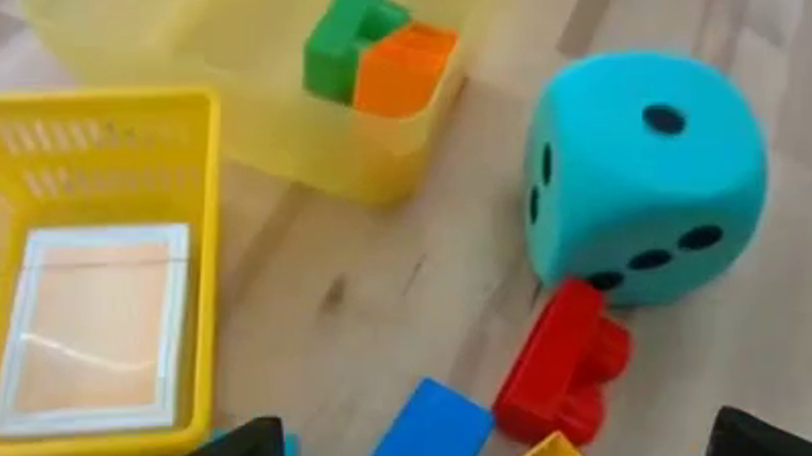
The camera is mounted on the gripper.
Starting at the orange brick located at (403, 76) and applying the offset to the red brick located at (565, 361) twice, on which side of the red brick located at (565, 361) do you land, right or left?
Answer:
right
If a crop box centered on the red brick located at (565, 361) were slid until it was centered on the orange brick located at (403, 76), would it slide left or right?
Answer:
left
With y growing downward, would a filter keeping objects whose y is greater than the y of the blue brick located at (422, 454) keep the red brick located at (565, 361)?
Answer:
no
